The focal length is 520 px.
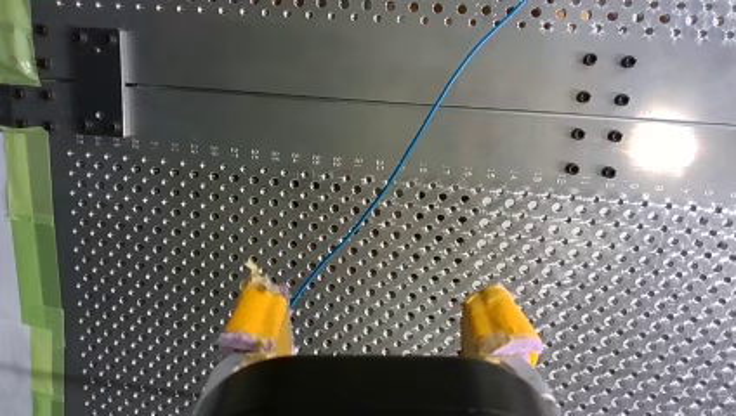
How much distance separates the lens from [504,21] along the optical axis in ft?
1.372

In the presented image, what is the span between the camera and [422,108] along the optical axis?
460 mm

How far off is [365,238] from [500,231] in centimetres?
12.5

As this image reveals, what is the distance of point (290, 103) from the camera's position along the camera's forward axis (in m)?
0.477

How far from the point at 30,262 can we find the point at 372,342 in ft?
1.227

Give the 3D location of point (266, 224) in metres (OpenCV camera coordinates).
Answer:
(-0.101, 0.002, 0.507)

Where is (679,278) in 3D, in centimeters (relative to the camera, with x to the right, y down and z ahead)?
(27.0, 4.9, 45.9)

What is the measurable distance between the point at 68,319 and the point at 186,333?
13.5 centimetres

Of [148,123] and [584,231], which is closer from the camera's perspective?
[584,231]

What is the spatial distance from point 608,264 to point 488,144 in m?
0.151

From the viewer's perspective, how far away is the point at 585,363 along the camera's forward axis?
0.489 meters

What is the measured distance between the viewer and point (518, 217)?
1.540 ft

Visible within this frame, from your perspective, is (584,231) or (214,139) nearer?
(584,231)

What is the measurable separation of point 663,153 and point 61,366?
25.32 inches

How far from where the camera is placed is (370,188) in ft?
1.584

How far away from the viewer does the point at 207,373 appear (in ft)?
1.825

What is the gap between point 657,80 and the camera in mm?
426

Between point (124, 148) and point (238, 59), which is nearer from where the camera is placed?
point (238, 59)

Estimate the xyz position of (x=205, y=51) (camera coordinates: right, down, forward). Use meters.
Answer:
(-0.150, -0.157, 0.478)

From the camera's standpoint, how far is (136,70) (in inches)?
19.39

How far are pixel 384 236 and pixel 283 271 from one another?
109 millimetres
